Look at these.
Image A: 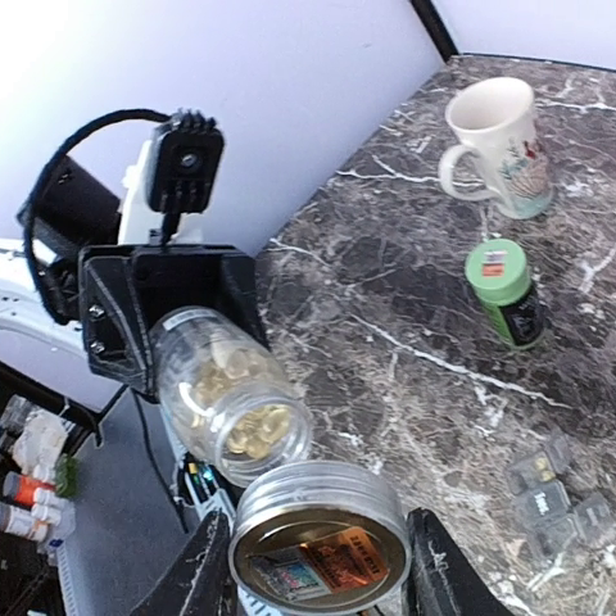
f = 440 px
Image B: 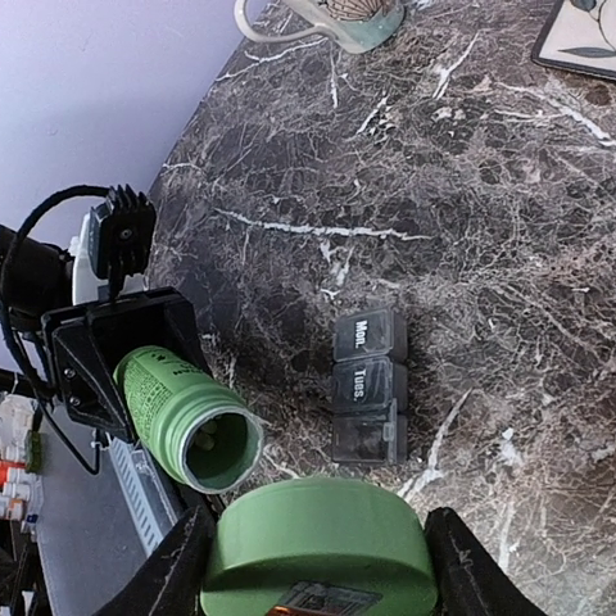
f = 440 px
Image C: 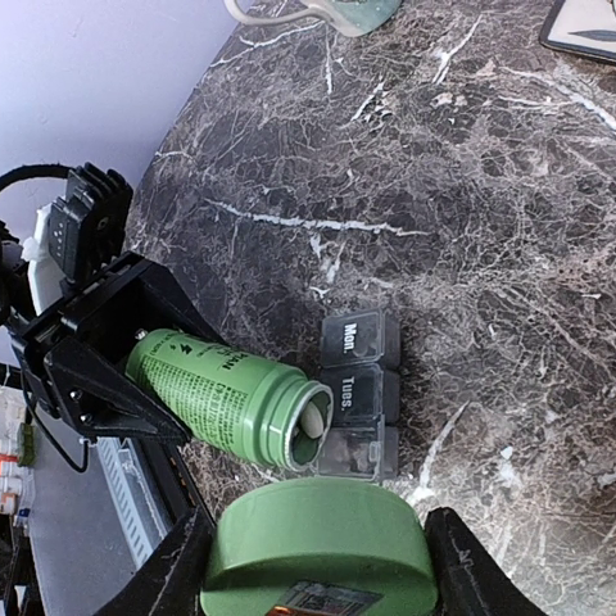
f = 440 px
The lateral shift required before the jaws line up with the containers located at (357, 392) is 0.019 metres right.
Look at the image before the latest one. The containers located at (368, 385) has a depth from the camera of 0.228 metres.
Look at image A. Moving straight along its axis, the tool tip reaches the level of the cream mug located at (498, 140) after 0.337 metres.
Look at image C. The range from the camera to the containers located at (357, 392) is 0.210 metres.
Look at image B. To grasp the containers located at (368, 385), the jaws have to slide right.
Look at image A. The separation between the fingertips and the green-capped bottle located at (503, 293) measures 0.270 metres.
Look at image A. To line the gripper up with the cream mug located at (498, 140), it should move 0.167 metres right and 0.071 metres up.
